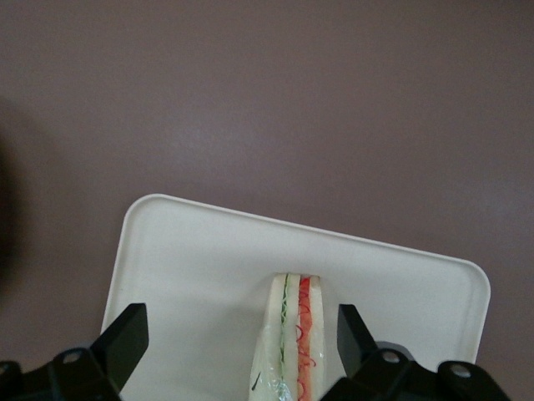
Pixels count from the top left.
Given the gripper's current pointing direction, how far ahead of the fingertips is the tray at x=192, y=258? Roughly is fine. 0.16 meters
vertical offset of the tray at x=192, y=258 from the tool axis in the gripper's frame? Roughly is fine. down 0.03 meters
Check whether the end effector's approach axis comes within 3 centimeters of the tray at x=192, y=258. nope
